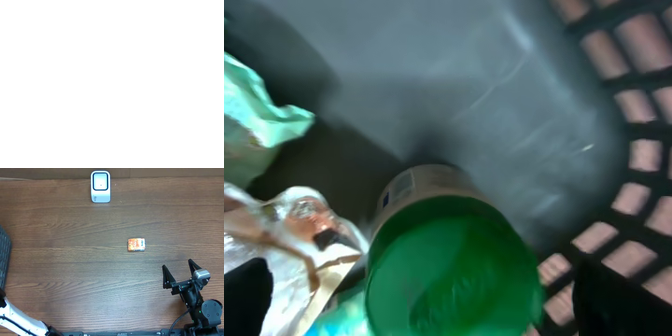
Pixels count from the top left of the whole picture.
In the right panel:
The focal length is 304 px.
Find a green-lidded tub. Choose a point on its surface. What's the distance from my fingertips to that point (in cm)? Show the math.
Where the fingertips would meet: at (405, 276), depth ≈ 9.5 cm
Green-lidded tub: at (453, 274), depth ≈ 10.4 cm
Ahead = object depth - fingertip depth = 10.4 - 9.5 = 0.9 cm
Right of the fingertips ≈ 1.7 cm
Down from the fingertips ≈ 0.3 cm
Total distance = √(ahead² + right² + down²) = √(0.9² + 1.7² + 0.3²) = 1.9 cm
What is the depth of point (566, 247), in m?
0.179
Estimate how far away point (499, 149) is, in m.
0.185
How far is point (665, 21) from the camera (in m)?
0.110
